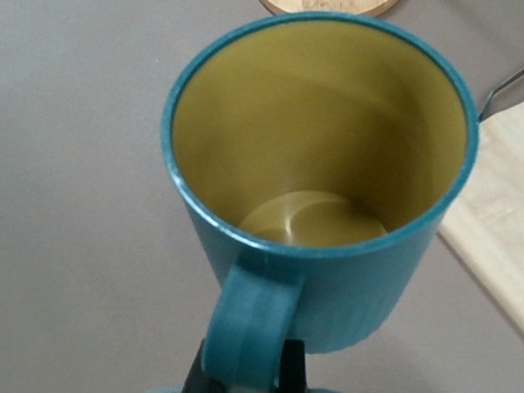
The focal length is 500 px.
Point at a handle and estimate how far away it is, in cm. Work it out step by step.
Position in the image: (250, 319)
Edges: (233, 386), (266, 270)
Span in the image = √((266 - 233)² + (386 - 270)²) = 121 px
True span ≈ 3.0 cm
Distance = focal length × true span / span in the image = 500 × 3.0 / 121 = 12.4 cm
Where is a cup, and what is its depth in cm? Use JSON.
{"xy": [321, 129], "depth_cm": 19.3}
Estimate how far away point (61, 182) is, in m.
0.373
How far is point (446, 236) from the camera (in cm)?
31.7
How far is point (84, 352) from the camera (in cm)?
32.2
